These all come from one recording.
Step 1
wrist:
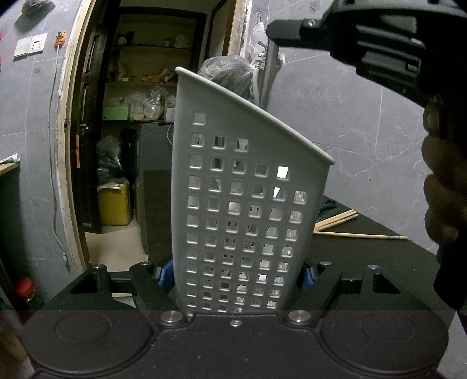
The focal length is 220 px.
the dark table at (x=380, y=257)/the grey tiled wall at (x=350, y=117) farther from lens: The grey tiled wall
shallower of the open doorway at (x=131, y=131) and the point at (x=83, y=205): The point at (x=83, y=205)
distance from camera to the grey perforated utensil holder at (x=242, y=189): 0.091 meters
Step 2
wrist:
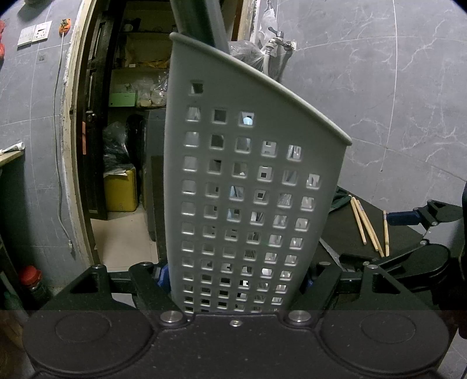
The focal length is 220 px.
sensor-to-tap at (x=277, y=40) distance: 0.650 meters
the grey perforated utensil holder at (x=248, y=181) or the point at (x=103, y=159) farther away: The point at (x=103, y=159)
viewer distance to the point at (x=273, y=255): 0.093 meters
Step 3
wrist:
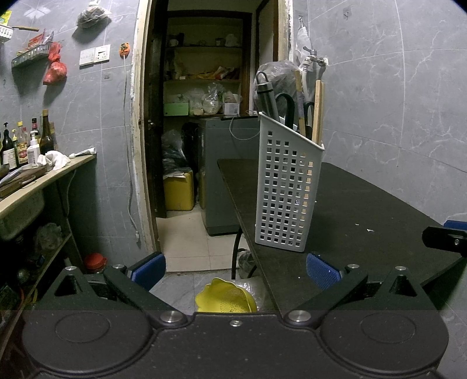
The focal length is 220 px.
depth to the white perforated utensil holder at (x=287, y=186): 0.266 meters
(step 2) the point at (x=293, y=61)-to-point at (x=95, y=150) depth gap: 0.650 meters
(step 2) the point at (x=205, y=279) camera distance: 0.099 meters
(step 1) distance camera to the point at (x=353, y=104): 0.481 meters
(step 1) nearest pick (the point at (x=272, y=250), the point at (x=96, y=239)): The point at (x=272, y=250)
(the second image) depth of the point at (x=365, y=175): 0.494 meters
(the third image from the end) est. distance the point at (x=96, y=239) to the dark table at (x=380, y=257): 1.777 meters
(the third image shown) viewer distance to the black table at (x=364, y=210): 0.426 meters
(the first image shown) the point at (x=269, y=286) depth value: 0.106 meters
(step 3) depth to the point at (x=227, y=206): 1.561 meters
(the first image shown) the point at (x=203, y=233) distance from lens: 0.099 meters
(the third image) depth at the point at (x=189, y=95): 2.023 meters
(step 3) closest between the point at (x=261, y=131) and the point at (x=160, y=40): The point at (x=261, y=131)
